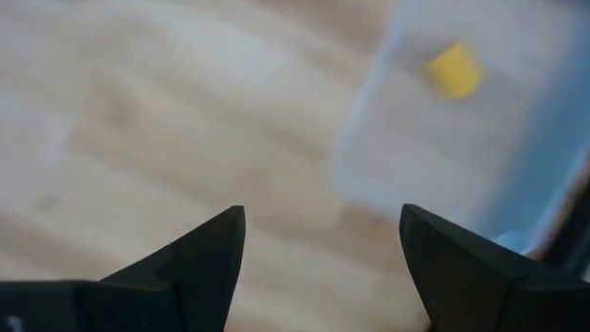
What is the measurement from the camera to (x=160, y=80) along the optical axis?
23.2 cm

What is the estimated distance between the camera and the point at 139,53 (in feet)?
0.751

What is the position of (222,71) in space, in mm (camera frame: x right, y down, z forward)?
(-54, -70, 231)

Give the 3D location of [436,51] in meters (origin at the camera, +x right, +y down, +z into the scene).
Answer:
(0.104, -0.084, 0.228)

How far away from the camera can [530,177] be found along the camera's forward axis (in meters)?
0.237

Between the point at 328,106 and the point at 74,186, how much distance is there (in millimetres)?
207

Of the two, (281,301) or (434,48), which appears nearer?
(434,48)

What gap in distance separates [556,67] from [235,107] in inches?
9.34

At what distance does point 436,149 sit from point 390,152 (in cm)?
3.5

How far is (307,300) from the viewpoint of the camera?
254 mm

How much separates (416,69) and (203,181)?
18.1 centimetres

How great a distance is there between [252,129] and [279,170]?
1.46 inches

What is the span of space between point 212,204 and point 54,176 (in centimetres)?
12.5

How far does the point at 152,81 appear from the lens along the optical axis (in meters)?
0.232

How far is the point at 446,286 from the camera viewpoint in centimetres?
7.7

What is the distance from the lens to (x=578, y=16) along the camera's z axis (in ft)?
0.723

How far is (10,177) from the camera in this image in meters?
0.240

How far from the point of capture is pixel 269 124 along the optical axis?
0.775ft

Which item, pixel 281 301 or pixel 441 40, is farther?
pixel 281 301

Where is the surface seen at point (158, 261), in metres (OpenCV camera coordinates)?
(-0.029, 0.020, 0.067)
